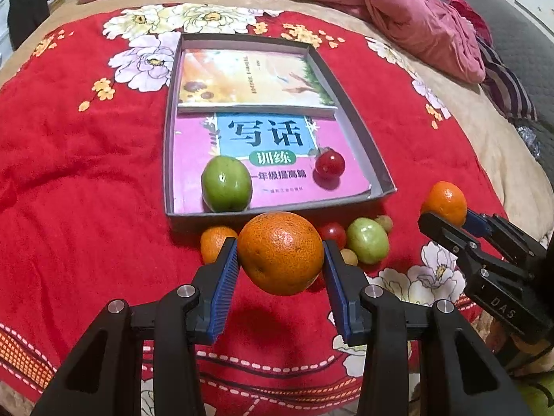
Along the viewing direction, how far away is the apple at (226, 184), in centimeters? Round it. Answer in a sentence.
The range from the camera to the apple at (226, 184) is 19 centimeters.
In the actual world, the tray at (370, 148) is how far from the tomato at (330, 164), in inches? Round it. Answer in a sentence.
The vector from the tray at (370, 148) to the tomato at (330, 164) has a length of 3 inches.
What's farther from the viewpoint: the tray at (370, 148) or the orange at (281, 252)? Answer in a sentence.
Comparing how far the tray at (370, 148) and the orange at (281, 252) are from the camera, the farther is the tray.
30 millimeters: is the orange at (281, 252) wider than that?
Yes.
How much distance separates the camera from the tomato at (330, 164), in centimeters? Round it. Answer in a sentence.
From where the picture was taken, the tomato at (330, 164) is about 24 centimeters away.
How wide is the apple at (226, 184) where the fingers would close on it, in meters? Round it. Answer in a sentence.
The apple at (226, 184) has a width of 0.04 meters.
